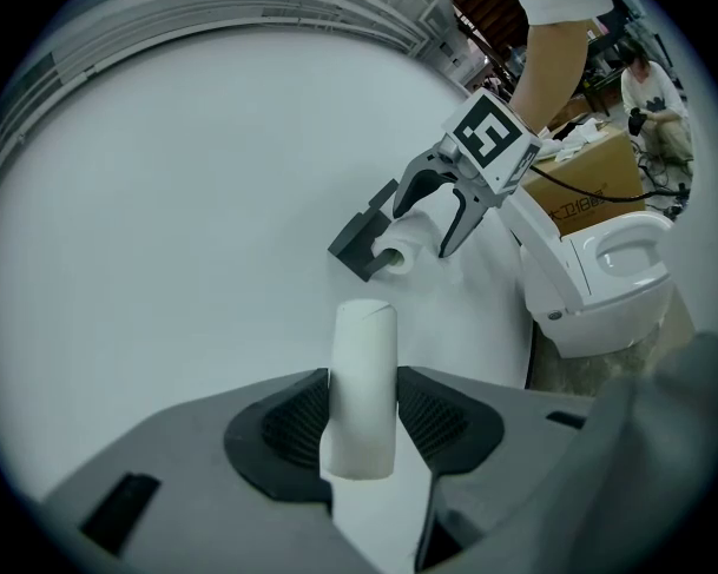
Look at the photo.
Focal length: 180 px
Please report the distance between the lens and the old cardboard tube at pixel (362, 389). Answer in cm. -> 8.5 centimeters.
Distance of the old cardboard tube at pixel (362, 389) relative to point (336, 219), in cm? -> 32.0 centimeters.
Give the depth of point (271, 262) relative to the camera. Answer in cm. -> 27.2 centimeters.
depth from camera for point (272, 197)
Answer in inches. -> 11.4 inches.
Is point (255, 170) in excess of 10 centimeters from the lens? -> Yep.
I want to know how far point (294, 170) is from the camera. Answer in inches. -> 12.5 inches.
